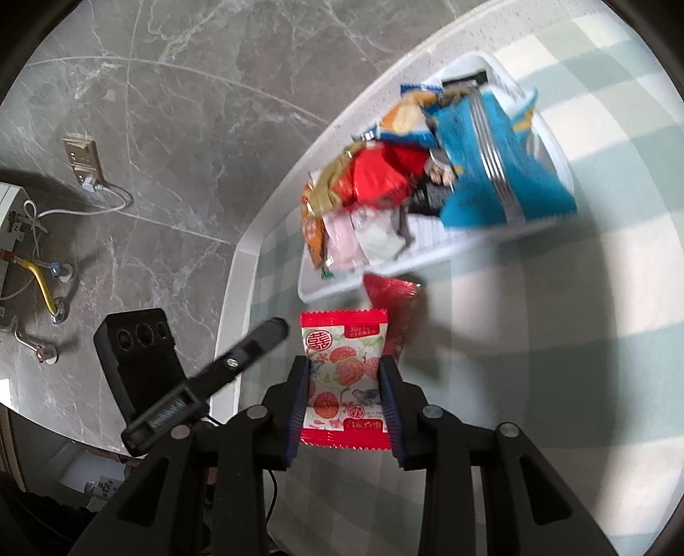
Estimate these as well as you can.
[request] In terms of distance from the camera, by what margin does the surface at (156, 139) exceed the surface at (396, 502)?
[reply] Roughly 134 mm farther from the camera.
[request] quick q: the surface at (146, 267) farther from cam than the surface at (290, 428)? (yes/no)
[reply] Yes.
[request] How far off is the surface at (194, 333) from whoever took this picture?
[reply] Close to 560 mm.
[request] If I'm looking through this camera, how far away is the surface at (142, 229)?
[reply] The surface at (142, 229) sits about 509 mm away.
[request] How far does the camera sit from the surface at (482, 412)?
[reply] 124 mm or so.
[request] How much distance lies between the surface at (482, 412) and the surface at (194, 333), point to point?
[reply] It's about 621 mm.
